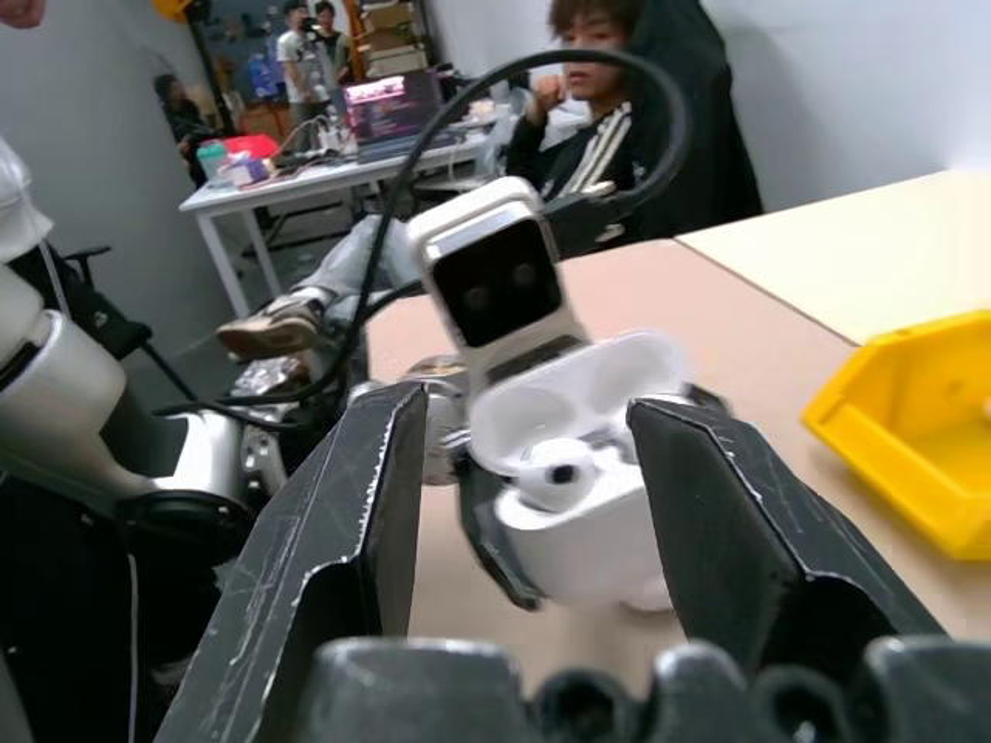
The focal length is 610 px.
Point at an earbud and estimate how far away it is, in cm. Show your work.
Position in the image: (559, 472)
Edge pixels: (519, 475), (596, 475)
Apparent span = 596 − 519 = 77 px
Real span ≈ 1.7 cm
Depth = focal length × real span / apparent span = 610 × 1.7 / 77 = 13.5 cm
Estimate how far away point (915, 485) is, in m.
0.287
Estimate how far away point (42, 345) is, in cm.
25.7
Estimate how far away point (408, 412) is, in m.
0.080
